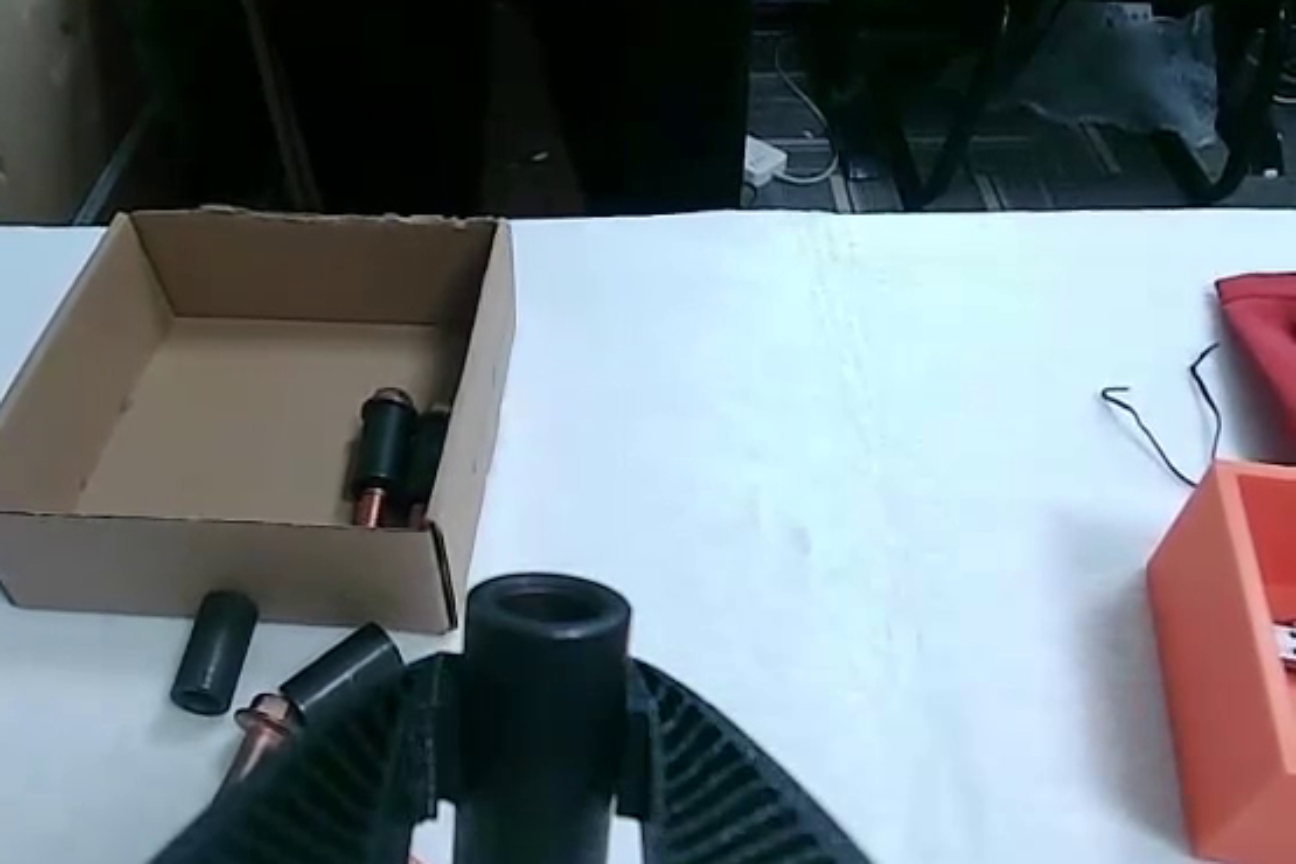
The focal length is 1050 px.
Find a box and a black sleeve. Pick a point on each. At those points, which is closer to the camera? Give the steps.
Box: pixel (201, 568), depth ≈ 31.9 cm
Black sleeve: pixel (542, 769), depth ≈ 13.1 cm
Comparison: 13.1 < 31.9
Answer: black sleeve
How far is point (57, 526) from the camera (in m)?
0.31
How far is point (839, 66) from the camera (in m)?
1.68
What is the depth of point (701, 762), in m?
0.12
